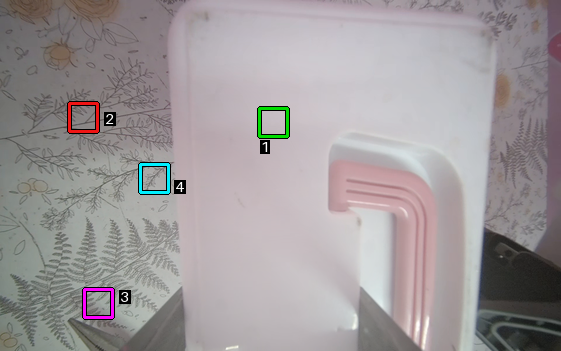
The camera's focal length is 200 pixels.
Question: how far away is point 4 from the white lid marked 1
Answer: 15.7 cm

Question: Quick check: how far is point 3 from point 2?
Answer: 15.6 cm

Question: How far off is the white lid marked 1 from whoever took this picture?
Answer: 7.2 cm

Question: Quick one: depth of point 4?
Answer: 18.3 cm

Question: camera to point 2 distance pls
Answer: 16.5 cm

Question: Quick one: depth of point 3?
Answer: 17.9 cm

